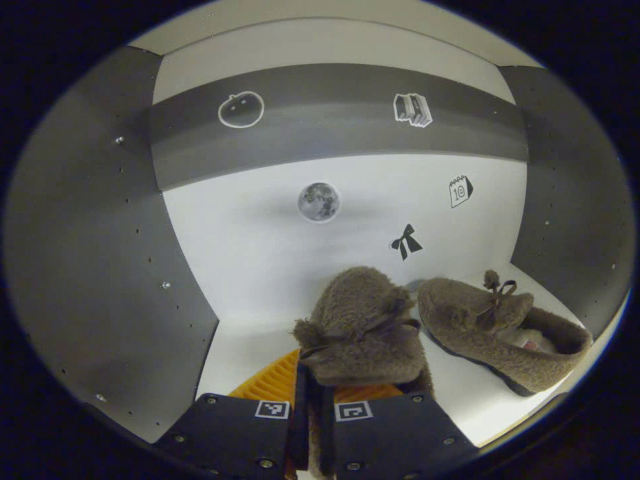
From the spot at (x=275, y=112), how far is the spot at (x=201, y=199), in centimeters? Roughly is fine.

about 12 centimeters

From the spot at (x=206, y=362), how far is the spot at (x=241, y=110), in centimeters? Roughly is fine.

about 32 centimeters

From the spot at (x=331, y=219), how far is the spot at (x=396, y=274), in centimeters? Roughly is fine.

about 12 centimeters

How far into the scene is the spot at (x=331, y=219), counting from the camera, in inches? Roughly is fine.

about 8 inches

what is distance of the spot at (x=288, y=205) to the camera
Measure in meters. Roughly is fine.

about 0.20 meters

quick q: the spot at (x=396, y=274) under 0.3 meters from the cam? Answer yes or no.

yes

